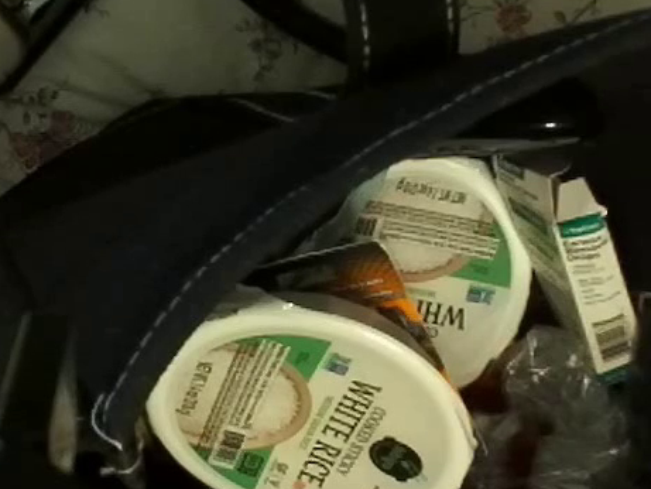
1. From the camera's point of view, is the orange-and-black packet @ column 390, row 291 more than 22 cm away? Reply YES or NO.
YES
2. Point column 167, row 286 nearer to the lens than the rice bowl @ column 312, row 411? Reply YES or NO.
YES
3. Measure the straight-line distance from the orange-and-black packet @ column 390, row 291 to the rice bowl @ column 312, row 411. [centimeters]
6.3 cm
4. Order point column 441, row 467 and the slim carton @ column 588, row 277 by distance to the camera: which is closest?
point column 441, row 467
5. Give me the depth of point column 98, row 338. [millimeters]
268 mm
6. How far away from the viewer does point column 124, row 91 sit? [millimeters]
535 mm
